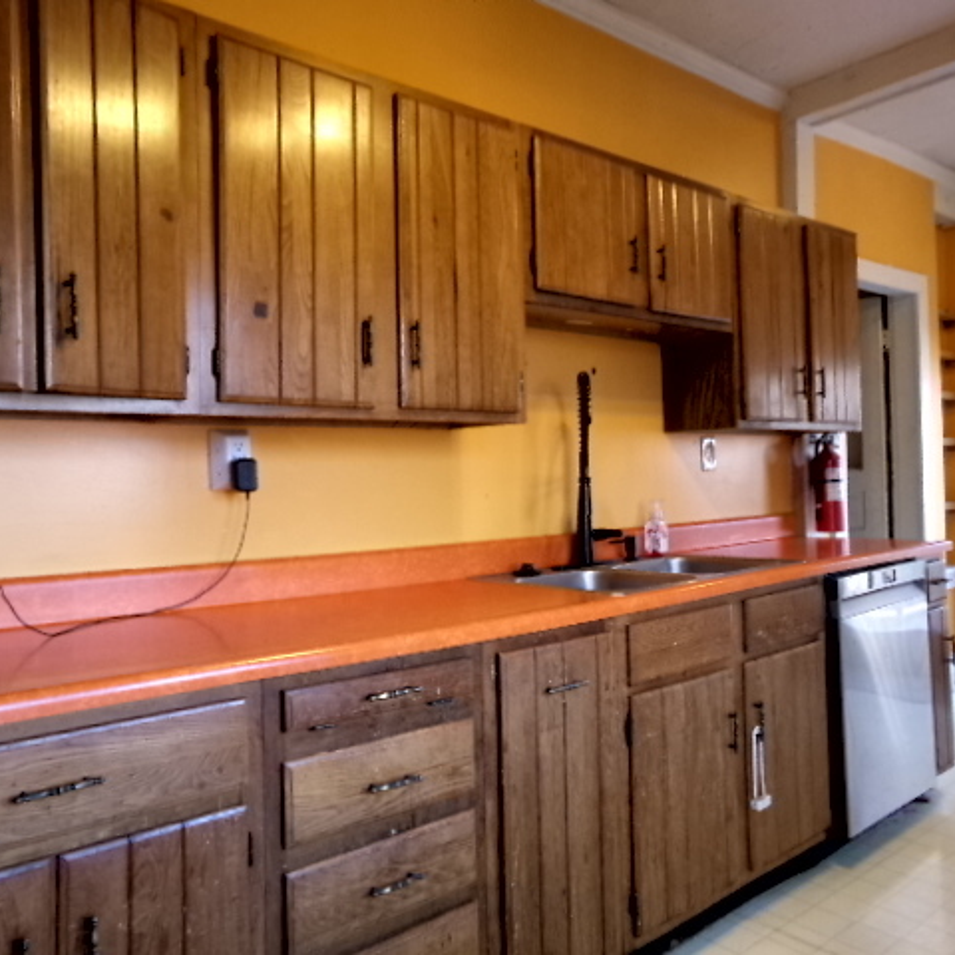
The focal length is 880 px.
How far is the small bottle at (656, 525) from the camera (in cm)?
292.3
